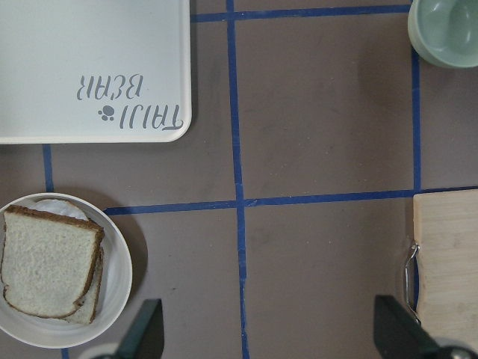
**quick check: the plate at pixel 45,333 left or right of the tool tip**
With the gripper as reference, the plate at pixel 45,333 sits to the left.

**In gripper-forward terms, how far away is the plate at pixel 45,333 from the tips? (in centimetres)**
Only counting the approach direction, the plate at pixel 45,333 is forward of the fingertip plane by 27.6cm.

